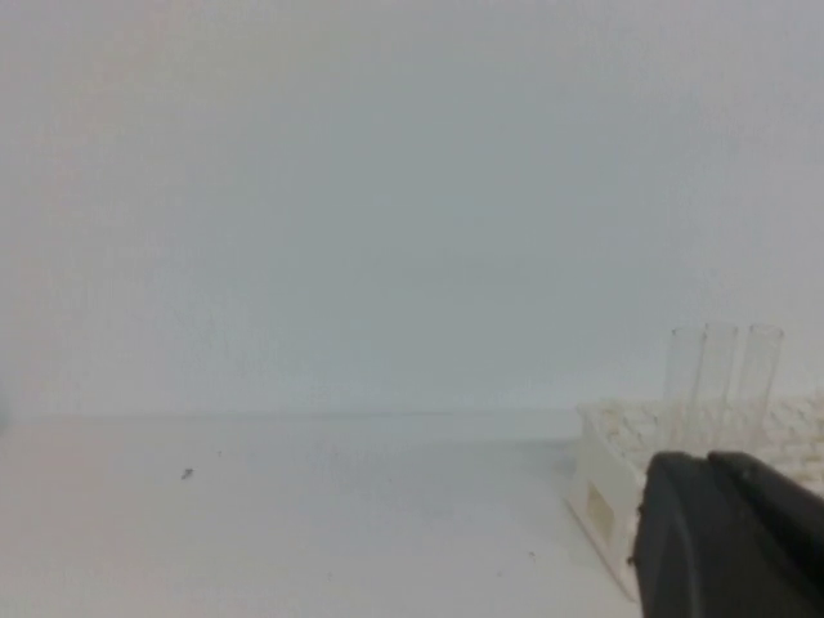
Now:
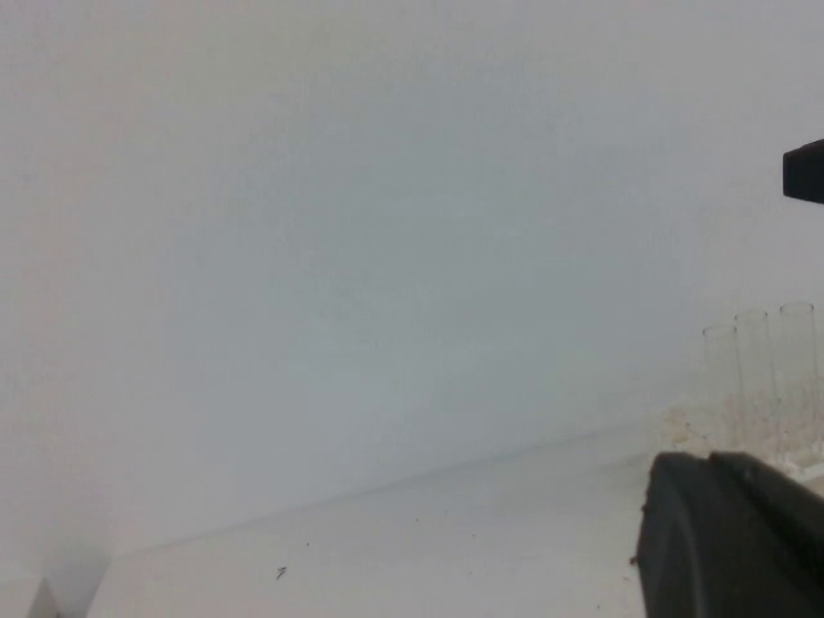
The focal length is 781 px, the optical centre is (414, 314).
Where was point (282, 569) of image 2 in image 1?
[189, 471]
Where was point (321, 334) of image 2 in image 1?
[283, 245]
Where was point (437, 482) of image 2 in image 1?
[362, 422]
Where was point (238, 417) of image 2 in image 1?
[176, 310]
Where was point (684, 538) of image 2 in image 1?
on the gripper
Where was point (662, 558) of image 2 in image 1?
on the gripper
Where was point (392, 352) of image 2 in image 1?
[350, 282]
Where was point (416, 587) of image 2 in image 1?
[323, 518]
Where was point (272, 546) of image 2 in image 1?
[181, 447]
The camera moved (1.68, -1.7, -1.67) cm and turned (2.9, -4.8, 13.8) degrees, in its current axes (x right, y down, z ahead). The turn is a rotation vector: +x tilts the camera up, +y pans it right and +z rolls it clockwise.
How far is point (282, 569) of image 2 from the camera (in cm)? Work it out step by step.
Match in image 1: (189, 471)
Lens distortion: small
Corrected for the turn = (189, 471) rotated by (-2.9, 4.8, -13.8) degrees = (303, 550)
Shift in x = 303 - 282 = 21 px
Pixels from centre = 303 - 414 = -111 px
Depth = (focal length * move right - pixels from centre * move ahead) / shift = (781 * 1.68 - (-111) * (-1.67)) / 21 = (1312.08 - 185.37) / 21 = 1126.71 / 21 = 53.7 cm
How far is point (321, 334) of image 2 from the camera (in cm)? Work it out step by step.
Match in image 1: (283, 245)
Lens distortion: small
Corrected for the turn = (283, 245) rotated by (-2.9, 4.8, -13.8) degrees = (341, 310)
Shift in y = 310 - 334 = -24 px
Pixels from centre = 310 - 314 = -4 px
Depth = (focal length * move down - pixels from centre * move ahead) / shift = (781 * (-1.7) - (-4) * (-1.67)) / (-24) = (-1327.7 - 6.68) / (-24) = -1334.38 / (-24) = 55.6 cm
